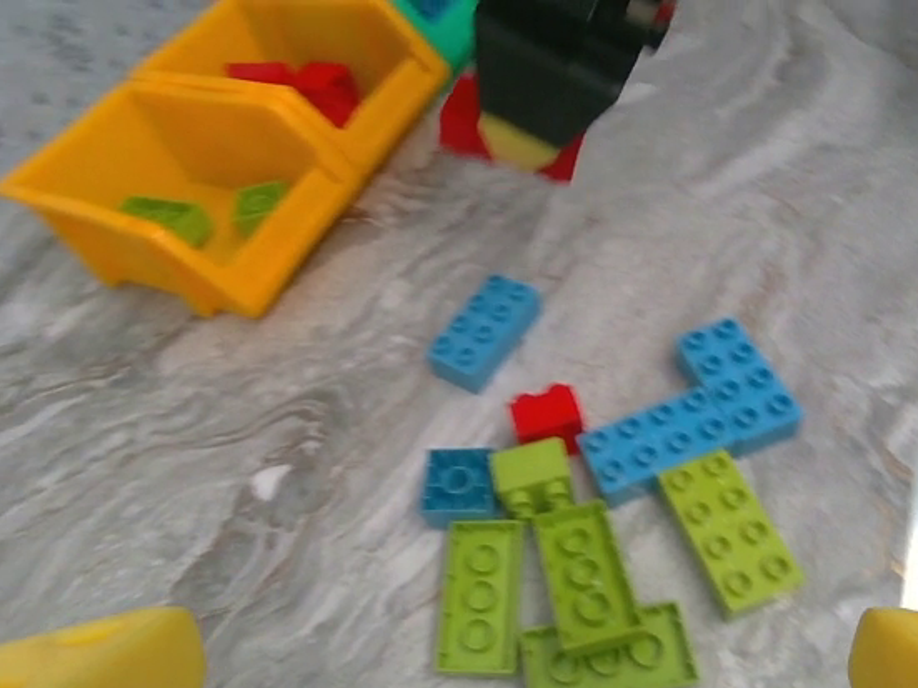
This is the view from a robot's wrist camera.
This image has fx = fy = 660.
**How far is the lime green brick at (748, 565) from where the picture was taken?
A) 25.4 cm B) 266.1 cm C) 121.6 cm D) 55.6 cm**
A) 25.4 cm

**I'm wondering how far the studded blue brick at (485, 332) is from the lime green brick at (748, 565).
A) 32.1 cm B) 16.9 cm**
B) 16.9 cm

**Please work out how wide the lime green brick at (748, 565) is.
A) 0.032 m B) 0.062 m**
A) 0.032 m

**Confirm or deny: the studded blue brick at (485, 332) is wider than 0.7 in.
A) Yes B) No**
A) Yes

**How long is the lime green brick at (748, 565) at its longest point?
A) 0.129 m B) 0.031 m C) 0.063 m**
C) 0.063 m

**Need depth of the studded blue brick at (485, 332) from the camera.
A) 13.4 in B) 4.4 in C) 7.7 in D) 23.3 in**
A) 13.4 in

